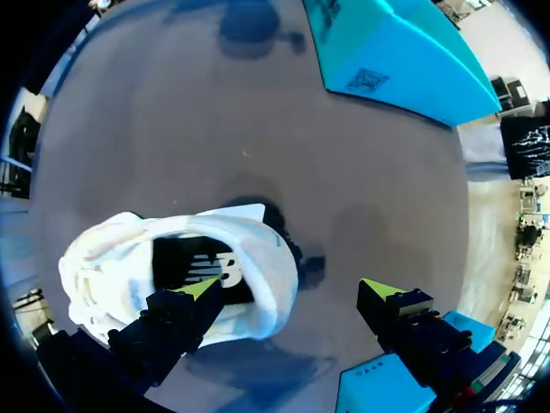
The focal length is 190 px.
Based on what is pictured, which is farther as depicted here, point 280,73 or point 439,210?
point 439,210

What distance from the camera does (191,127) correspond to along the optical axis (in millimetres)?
182

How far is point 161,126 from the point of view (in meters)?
0.177

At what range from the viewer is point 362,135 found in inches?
8.14

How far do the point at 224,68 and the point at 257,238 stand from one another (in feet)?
0.707

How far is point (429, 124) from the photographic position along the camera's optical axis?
0.227 meters

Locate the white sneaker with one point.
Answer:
[125,252]

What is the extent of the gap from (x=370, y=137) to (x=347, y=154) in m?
0.046

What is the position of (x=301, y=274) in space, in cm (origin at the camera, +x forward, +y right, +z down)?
(19.4, 2.8, 7.3)

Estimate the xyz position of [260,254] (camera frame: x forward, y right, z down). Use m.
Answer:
(0.092, -0.008, 0.024)

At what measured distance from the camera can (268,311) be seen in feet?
0.250

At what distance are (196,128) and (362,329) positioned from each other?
330mm

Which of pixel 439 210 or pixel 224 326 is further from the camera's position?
pixel 439 210

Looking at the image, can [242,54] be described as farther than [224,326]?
Yes

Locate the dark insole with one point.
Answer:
(215,261)

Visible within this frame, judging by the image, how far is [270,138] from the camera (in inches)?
7.59

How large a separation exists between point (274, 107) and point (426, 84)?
0.195 metres

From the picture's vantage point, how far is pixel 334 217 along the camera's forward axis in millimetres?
199

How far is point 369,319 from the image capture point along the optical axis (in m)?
0.079
